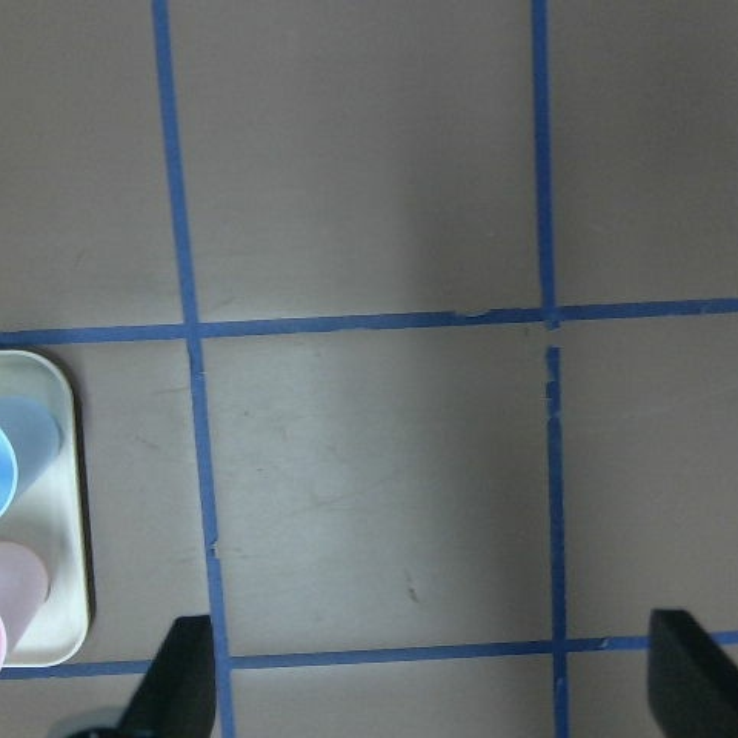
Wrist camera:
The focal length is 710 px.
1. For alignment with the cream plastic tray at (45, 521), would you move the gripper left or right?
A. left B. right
A
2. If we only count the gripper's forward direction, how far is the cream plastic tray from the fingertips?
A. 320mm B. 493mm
A
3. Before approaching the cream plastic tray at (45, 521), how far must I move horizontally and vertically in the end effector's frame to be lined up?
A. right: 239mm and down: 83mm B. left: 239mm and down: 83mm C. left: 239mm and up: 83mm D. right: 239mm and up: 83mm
B
